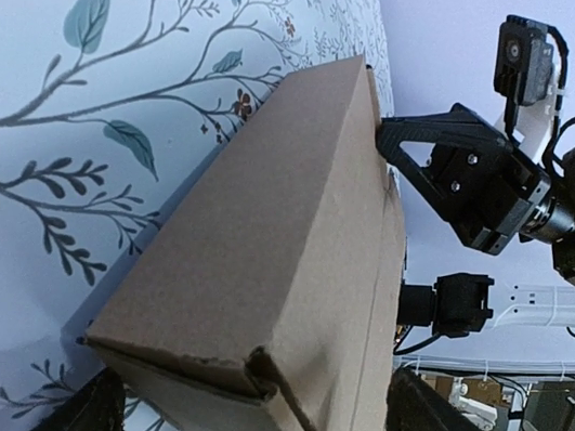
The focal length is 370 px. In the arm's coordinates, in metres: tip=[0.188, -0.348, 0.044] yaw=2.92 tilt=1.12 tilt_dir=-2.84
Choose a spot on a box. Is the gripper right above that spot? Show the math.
Box: pixel (276, 217)
Going straight down, the gripper lands at: (144, 358)
Error right in the image ~ 0.006 m
Error up in the image ~ 0.050 m
Image right, in the arm's axes = (cos(yaw), sin(yaw)) = (cos(2.92), sin(2.92)) = (-0.976, 0.220)
Image up, in the arm's axes = (-sin(yaw), cos(yaw)) = (-0.220, -0.976)
Move = error right * image right + error up * image up = 0.006 * (-0.976, 0.220) + 0.050 * (-0.220, -0.976) = (-0.017, -0.047) m
Goal = tip + move = (0.188, -0.348) + (-0.017, -0.047) = (0.171, -0.395) m
Length of the move = sqrt((-0.017)**2 + (-0.047)**2) = 0.050 m
Lined up (within 0.02 m)? 0.050 >= 0.02, so no
